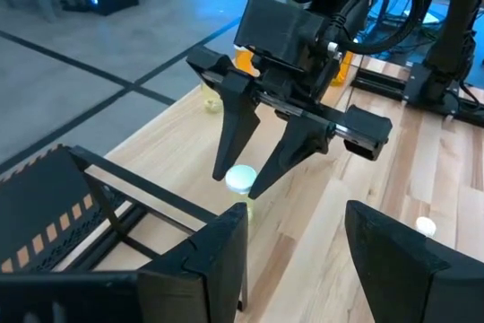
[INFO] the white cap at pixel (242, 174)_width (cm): 2.3
